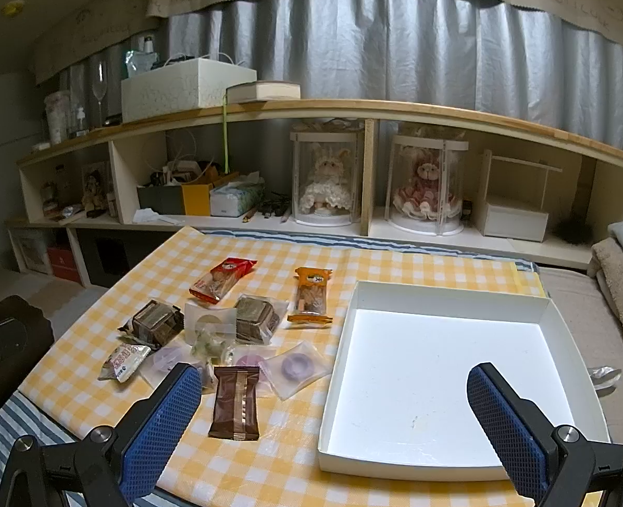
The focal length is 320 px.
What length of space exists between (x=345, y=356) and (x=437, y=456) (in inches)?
6.57

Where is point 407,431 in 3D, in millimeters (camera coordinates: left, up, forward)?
(-98, -186, 290)

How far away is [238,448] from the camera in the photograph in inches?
10.96

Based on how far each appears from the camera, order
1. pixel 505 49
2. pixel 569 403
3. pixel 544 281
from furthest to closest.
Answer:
pixel 505 49 > pixel 544 281 > pixel 569 403

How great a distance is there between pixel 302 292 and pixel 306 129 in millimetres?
393

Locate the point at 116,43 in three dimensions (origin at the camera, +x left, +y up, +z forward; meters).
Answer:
(0.752, 0.806, 0.861)

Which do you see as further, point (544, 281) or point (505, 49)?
point (505, 49)

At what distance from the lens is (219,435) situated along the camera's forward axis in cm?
29.0

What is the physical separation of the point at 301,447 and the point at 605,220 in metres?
0.923

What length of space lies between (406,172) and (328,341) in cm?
48.0

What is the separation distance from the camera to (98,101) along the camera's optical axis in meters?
0.857

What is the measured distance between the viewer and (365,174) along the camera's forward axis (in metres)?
0.614

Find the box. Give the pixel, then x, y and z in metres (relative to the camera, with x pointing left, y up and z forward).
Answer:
(449, 378), at (-0.167, -0.152, 0.347)

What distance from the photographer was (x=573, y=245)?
63.3 cm

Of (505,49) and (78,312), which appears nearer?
(505,49)

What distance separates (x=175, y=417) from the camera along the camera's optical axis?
0.082m

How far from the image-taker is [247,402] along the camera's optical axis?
1.072 ft

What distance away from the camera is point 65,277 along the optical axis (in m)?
1.048
